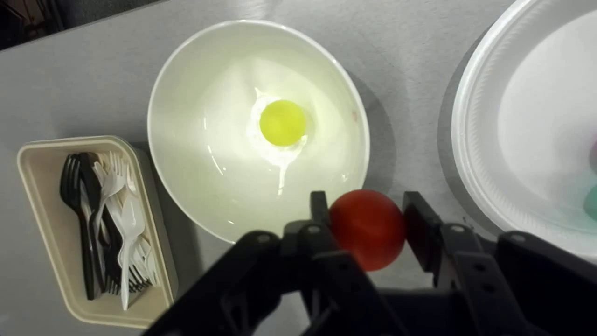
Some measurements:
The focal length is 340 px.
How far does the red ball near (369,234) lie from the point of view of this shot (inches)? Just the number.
6.0
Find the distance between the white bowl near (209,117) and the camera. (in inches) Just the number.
12.7
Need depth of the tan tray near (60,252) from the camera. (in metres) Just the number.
0.404
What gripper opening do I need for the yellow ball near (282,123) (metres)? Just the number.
0.040
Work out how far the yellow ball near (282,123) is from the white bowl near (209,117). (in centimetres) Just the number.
7.9
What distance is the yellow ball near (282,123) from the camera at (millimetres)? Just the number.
287
